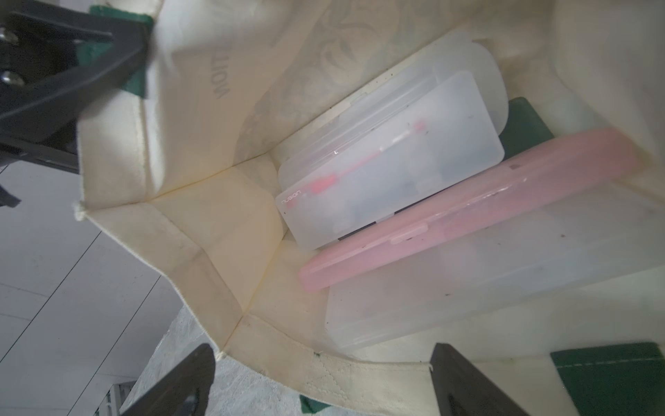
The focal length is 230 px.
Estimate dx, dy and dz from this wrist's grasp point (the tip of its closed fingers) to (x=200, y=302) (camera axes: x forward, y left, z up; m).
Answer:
(0.054, 0.079, 0.000)

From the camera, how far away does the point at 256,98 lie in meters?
0.22

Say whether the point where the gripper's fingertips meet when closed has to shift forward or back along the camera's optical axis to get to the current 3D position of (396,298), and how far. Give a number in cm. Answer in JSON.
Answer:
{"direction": "forward", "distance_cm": 7.2}

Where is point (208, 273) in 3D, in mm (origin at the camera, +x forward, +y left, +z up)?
(161, 79, -36)

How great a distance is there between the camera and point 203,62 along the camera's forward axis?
148 mm

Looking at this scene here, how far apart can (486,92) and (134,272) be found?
1.982ft

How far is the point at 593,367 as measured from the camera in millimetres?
118

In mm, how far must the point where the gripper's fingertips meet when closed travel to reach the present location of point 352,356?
104

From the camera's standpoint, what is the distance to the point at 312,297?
0.684ft

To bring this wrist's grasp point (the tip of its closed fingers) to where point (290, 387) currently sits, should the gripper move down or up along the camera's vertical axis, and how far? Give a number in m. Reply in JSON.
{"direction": "down", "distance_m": 0.060}

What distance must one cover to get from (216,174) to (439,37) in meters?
0.24

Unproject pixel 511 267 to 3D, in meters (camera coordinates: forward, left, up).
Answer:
(0.135, -0.110, -0.026)

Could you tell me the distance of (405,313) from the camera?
0.16 metres

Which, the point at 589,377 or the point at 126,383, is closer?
the point at 589,377

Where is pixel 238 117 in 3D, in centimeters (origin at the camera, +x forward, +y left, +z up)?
(21.6, 7.9, 8.7)

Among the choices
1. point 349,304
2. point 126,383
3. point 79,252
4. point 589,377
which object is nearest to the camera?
point 589,377

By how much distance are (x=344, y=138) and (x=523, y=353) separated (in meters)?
0.20

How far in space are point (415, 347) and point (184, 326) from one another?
1.366 feet

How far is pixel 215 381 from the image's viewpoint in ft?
1.02

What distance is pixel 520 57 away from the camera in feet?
0.67

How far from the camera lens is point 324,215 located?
0.795ft

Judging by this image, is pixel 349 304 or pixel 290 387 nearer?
pixel 290 387

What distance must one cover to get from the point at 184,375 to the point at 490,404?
9.1 centimetres

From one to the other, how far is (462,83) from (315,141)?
0.14 meters

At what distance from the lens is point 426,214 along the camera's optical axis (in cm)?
15.8

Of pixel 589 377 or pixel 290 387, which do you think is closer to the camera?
pixel 589 377

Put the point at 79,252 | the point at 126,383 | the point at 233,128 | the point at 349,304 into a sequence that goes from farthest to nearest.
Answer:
the point at 126,383
the point at 79,252
the point at 233,128
the point at 349,304
